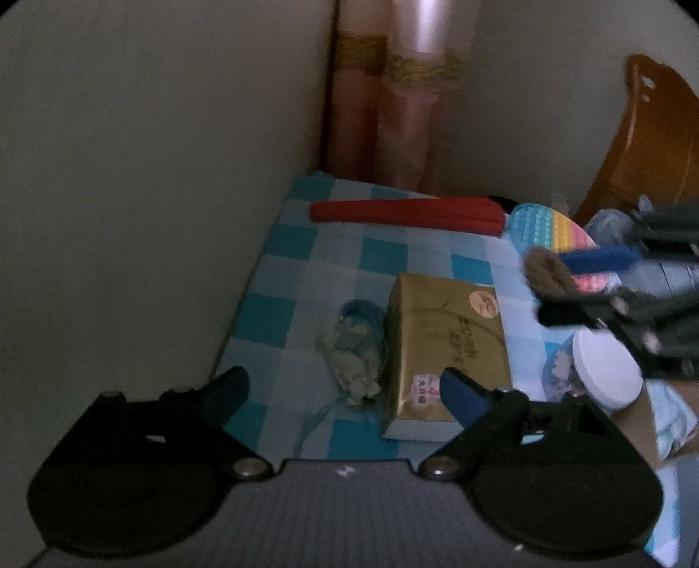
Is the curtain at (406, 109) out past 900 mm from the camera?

No.

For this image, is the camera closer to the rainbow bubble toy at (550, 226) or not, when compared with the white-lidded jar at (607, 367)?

No.

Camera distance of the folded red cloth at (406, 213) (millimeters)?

408 mm.

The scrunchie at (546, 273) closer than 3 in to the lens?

No.

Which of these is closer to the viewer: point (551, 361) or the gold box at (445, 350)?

The gold box at (445, 350).

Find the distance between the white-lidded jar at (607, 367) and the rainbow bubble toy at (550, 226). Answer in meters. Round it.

0.30 m.

